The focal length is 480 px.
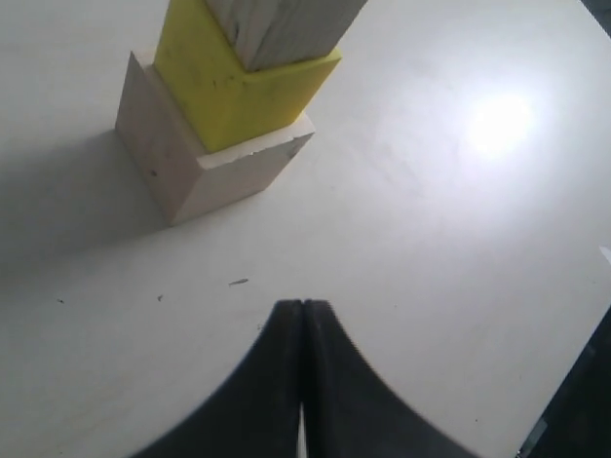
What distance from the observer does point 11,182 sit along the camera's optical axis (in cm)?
27.6

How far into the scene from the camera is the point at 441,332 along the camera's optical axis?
1.239ft

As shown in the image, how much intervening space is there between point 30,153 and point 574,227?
50.0 cm

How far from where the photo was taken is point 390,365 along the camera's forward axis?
0.345 metres

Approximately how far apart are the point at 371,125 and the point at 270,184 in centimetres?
12.9

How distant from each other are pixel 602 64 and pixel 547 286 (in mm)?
429

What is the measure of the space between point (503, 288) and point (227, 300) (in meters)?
0.253

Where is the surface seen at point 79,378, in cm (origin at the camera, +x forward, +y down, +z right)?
(25.7, 7.8, -11.8)

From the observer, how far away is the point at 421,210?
1.373 feet

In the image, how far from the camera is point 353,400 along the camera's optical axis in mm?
76

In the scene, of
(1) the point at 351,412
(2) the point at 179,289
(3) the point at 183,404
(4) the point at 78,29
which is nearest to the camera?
(1) the point at 351,412

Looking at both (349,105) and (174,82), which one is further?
(349,105)

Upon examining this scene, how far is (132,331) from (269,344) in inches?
8.20

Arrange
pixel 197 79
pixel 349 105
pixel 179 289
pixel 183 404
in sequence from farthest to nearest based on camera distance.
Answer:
pixel 349 105
pixel 179 289
pixel 183 404
pixel 197 79

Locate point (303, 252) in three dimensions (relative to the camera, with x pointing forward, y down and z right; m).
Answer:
(0.348, 0.017, -0.001)

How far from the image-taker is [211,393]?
0.931 ft

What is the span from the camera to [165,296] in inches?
11.50

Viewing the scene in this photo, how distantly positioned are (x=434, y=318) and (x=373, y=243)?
0.074 m

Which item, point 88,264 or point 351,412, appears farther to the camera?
point 88,264

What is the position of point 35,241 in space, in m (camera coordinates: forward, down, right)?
(0.271, 0.007, -0.151)

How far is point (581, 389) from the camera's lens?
0.437m

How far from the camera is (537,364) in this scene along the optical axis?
1.347 ft

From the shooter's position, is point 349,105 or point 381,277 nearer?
point 381,277
